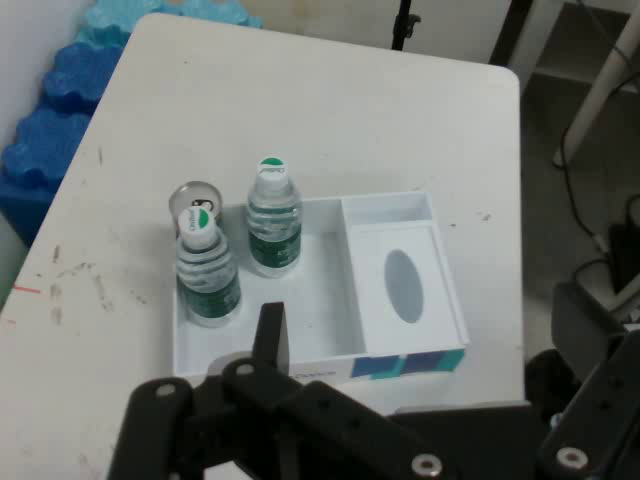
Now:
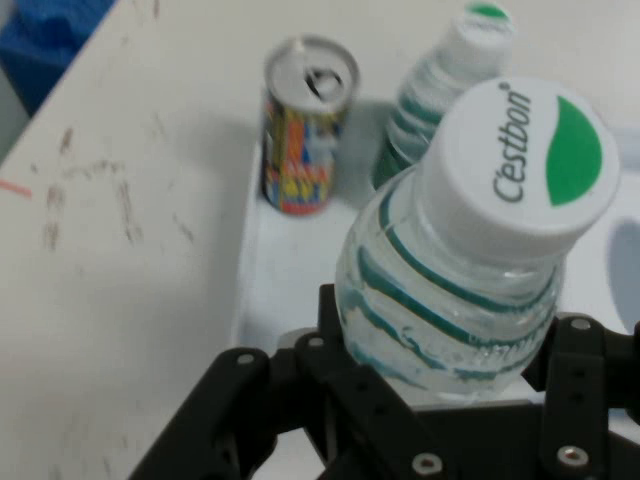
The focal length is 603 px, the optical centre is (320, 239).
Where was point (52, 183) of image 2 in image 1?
[52, 283]
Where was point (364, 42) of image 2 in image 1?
[242, 157]
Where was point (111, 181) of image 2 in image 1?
[89, 275]
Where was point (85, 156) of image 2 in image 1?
[70, 262]
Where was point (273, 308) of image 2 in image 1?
[200, 336]
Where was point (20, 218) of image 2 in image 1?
[35, 308]
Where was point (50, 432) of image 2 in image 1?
[75, 431]
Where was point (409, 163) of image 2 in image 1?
[261, 239]
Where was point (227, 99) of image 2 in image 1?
[156, 210]
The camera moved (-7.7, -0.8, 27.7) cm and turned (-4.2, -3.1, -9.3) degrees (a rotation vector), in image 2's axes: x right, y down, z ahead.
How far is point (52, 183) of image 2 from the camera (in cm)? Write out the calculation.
In image 1: (52, 283)
Lens distortion: small
With the camera's turn undone = (52, 283) rotated by (4.2, 3.1, 9.3) degrees = (90, 198)
Disparity in x = 90 − 52 = 38 px
Pixels from centre = 90 − 320 = -230 px
Depth = (focal length × move right − pixels from centre × move ahead) ÷ disparity = (603 × (-7.7) − (-230) × 27.7) ÷ 38 = (-4643.1 − (-6371)) ÷ 38 = 1727.9 ÷ 38 = 45.5 cm
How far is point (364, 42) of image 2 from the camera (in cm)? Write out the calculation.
In image 1: (242, 157)
Lens distortion: small
With the camera's turn undone = (242, 157) rotated by (4.2, 3.1, 9.3) degrees = (292, 103)
Disparity in x = 292 − 364 = -72 px
Pixels from centre = 292 − 320 = -28 px
Depth = (focal length × move right − pixels from centre × move ahead) ÷ disparity = (603 × (-7.7) − (-28) × 27.7) ÷ (-72) = (-4643.1 − (-775.6)) ÷ (-72) = -3867.5 ÷ (-72) = 53.7 cm
